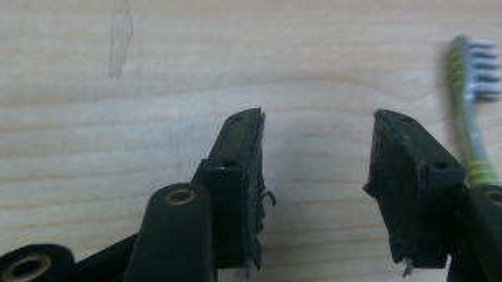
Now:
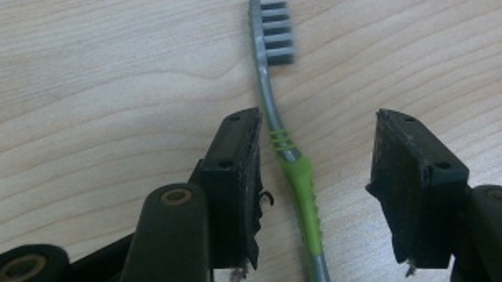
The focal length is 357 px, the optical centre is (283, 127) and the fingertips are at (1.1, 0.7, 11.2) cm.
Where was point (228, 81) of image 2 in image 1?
[423, 106]
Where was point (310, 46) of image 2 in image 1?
out of view
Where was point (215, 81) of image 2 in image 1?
[410, 103]
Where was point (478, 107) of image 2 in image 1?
out of view
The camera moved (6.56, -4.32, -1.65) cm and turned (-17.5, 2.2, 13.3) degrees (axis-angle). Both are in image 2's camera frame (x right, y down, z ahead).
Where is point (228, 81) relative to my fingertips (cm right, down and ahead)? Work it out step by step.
In image 1: (423, 106)
Lens distortion: small
With the camera's turn undone = (423, 106) rotated by (17.5, -2.2, -13.3) degrees = (396, -40)
Parallax in x = 396 - 228 = 168 px
Pixels from centre = 396 - 283 = 113 px
Depth = (focal length * move right - pixels from centre * move ahead) / parallax = (357 * 6.56 - 113 * (-1.65)) / 168 = (2341.92 - (-186.45)) / 168 = 2528.37 / 168 = 15.0 cm
Right of the camera = (x - centre x) * depth / focal length = (228 - 283) * 15.0 / 357 = -2.3 cm
Down from the camera = (y - centre y) * depth / focal length = (81 - 127) * 15.0 / 357 = -1.9 cm
Offset = (right, down, depth) - fingertips = (-2.3, -1.9, 15.0) - (1.1, 0.7, 11.2) = (-3.4, -2.6, 3.8) cm
Is that point where the fingertips would close? no
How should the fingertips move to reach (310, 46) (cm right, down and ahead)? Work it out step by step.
In image 1: out of view, so can't triangulate
Depth by eye: about 15.4 cm
Right of the camera = (x - centre x) * depth / focal length = (310 - 283) * 15.4 / 357 = 1.2 cm
Down from the camera = (y - centre y) * depth / focal length = (46 - 127) * 15.4 / 357 = -3.5 cm
Offset = (right, down, depth) - fingertips = (1.2, -3.5, 15.4) - (1.1, 0.7, 11.2) = (0.1, -4.2, 4.2) cm
Is that point where the fingertips would close? no
